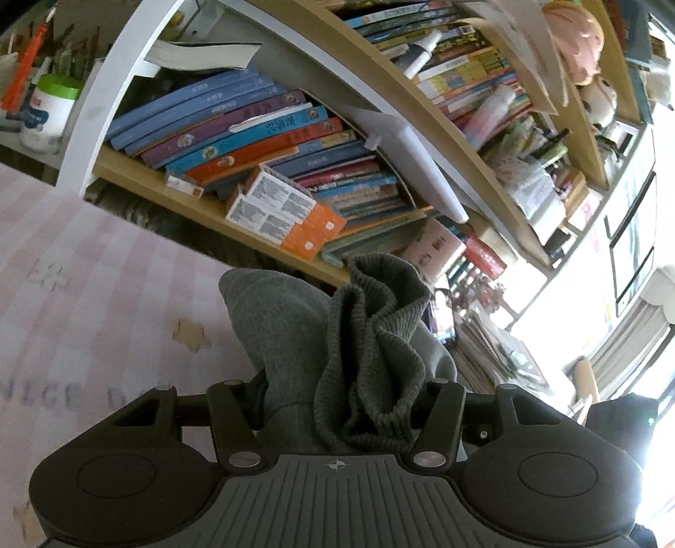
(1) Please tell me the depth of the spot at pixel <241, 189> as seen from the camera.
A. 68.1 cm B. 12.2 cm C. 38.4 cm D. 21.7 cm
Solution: C.
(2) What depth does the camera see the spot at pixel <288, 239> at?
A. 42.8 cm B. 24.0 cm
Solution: A.
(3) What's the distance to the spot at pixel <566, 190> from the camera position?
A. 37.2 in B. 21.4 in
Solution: B.
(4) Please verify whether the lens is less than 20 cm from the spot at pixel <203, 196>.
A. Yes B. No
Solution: B.
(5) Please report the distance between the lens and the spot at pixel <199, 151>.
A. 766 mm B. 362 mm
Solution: B.
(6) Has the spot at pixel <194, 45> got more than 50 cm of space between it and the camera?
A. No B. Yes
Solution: A.
